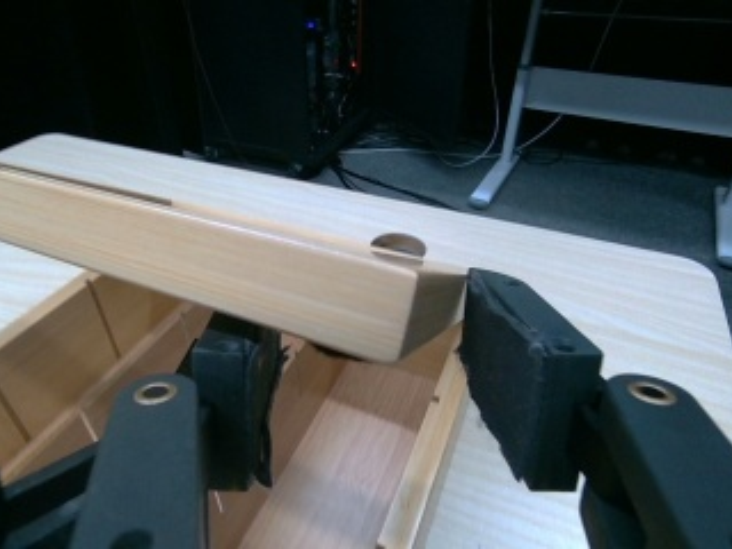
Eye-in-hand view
Find the depth of point (543,341).
Answer: 7.4cm.
Quick one: point (152,149) nearer the lens than point (21,252)?
Answer: No.
Give me the depth of point (680,250).
Answer: 162.8cm.
Point (602,508) closer than point (319,177)?
Answer: Yes.
what is distance of point (639,410) to the camera
Answer: 6.6cm.
Please determine how far apart point (319,177) and point (543,341) are.
Answer: 196.7cm.
